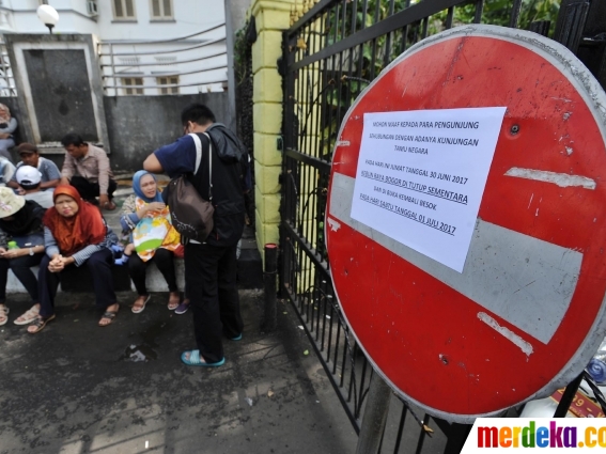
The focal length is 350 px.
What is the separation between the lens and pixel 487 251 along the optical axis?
656 mm

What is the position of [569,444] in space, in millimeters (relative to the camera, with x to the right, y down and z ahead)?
(600, 492, 799)

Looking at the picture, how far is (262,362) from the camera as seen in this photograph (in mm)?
2700

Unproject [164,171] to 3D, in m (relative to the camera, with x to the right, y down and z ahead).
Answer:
(-0.87, -0.35, 2.15)

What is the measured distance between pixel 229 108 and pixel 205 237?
13.3 ft

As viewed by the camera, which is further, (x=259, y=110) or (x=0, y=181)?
(x=0, y=181)

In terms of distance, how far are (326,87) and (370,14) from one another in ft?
3.47

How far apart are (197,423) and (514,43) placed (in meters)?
2.45

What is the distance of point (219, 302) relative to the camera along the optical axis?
2.82m

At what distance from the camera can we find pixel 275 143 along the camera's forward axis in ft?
9.84

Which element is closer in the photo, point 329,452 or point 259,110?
point 329,452

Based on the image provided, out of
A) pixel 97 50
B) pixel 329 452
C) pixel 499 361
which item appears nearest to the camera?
pixel 499 361

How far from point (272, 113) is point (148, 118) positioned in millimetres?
5343

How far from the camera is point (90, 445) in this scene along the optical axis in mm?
2021

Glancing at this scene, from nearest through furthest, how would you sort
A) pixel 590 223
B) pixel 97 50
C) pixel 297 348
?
pixel 590 223 < pixel 297 348 < pixel 97 50

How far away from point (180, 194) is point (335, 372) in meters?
1.48

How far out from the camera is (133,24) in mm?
14206

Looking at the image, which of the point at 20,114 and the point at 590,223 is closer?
the point at 590,223

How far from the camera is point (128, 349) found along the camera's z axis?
284 cm

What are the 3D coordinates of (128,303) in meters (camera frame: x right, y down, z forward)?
(-1.78, 0.79, 3.51)

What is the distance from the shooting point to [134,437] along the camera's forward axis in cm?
208

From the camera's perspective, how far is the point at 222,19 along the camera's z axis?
14597 mm

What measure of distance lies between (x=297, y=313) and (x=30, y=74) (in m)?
7.75
